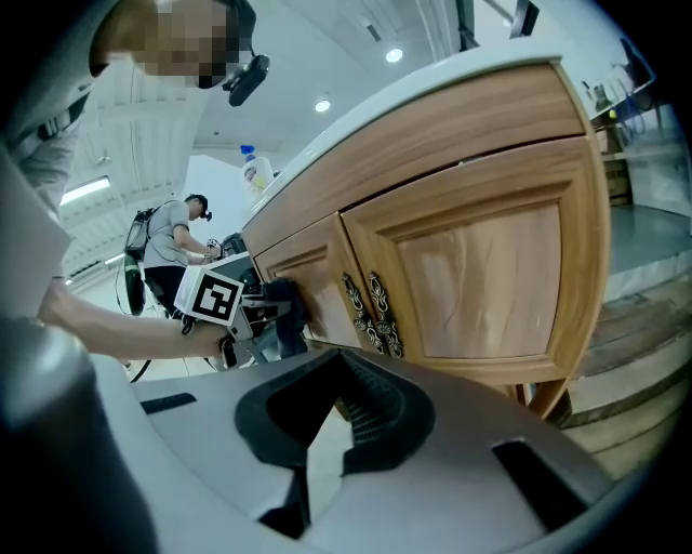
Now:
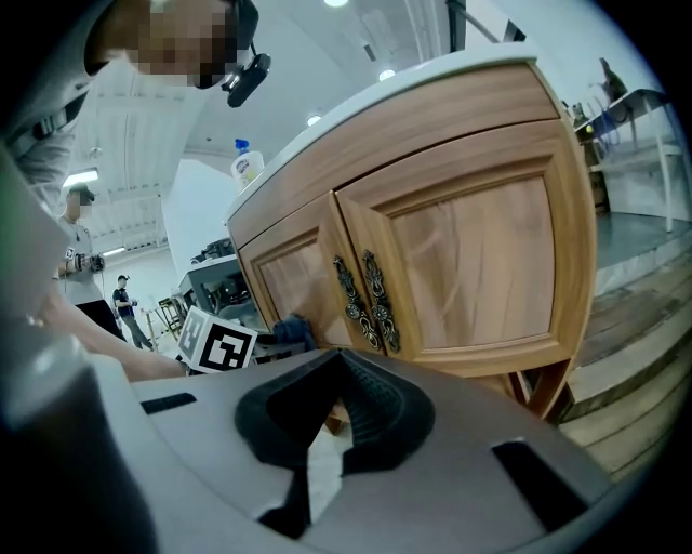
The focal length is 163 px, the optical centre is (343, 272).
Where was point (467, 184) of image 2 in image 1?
[475, 211]
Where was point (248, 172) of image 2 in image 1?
[256, 180]
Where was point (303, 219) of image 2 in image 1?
[312, 236]
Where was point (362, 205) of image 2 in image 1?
[368, 228]
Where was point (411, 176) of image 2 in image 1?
[417, 202]
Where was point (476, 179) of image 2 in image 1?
[485, 206]
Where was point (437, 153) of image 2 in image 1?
[445, 177]
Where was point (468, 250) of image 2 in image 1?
[472, 276]
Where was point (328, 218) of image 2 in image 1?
[335, 238]
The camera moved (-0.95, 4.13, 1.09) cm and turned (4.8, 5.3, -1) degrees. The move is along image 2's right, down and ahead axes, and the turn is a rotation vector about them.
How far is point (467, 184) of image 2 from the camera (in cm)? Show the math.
Match in image 1: (475, 211)
Lens distortion: too large to triangulate
Depth by eye ~ 12.3 cm
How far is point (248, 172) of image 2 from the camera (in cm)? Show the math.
Match in image 1: (256, 180)
Lens distortion: too large to triangulate
Depth by eye ~ 33.0 cm
